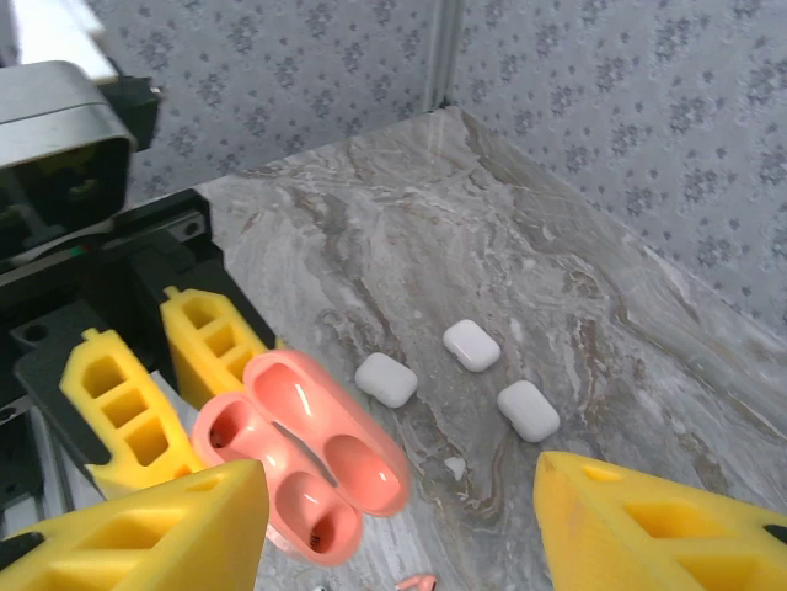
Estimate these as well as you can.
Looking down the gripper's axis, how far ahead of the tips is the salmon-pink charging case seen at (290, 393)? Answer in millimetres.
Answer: Still 47 millimetres.
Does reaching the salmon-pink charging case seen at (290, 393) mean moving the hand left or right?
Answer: The answer is left.
